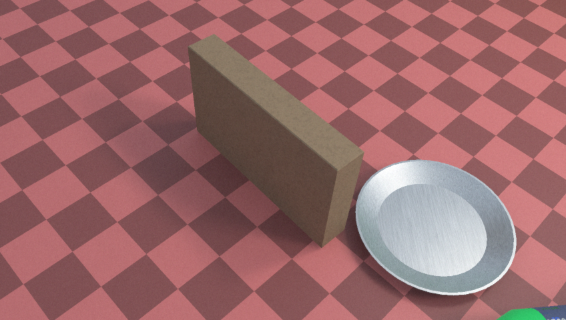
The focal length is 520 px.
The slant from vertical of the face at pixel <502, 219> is 61°.
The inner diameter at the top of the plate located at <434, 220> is 13.6 cm.
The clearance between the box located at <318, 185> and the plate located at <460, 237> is 0.9 cm.
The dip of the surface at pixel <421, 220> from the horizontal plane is 0°.
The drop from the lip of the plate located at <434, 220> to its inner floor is 1.0 cm.
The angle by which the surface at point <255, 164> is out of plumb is 0°.
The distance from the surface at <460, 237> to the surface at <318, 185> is 15.2 cm.
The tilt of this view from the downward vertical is 40°.
